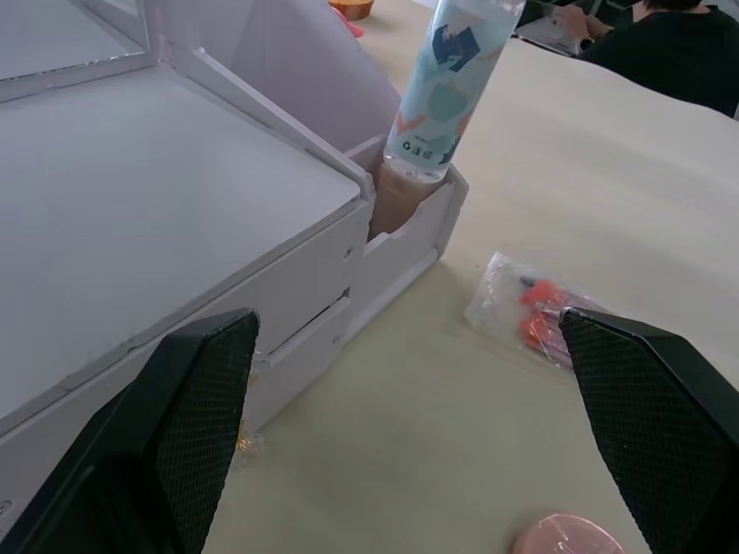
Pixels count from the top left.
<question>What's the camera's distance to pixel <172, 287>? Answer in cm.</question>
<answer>12.9 cm</answer>
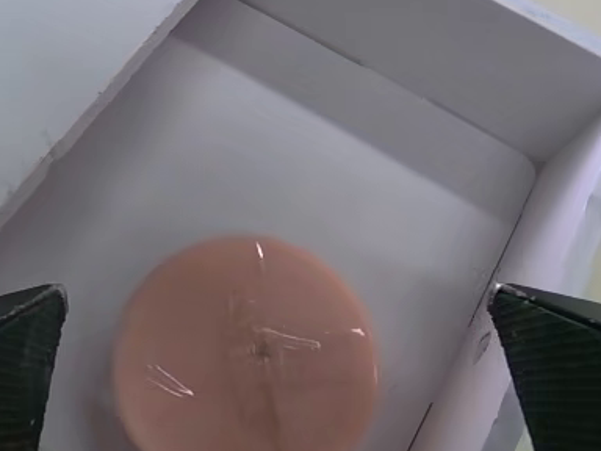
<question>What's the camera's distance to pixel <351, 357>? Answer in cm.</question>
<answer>12.3 cm</answer>
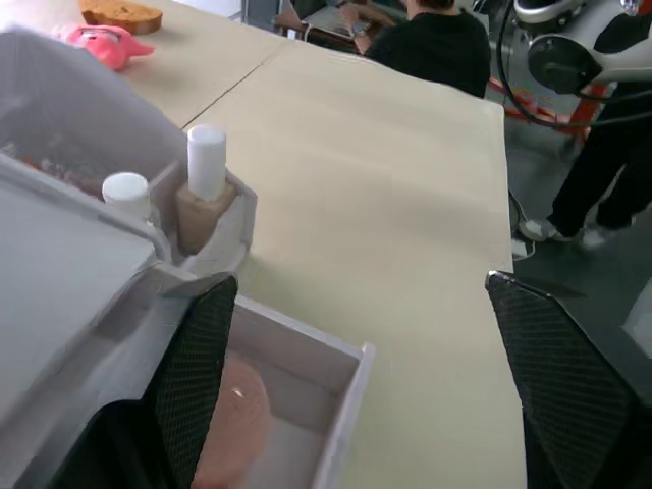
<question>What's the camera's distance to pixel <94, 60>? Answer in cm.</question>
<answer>26.6 cm</answer>
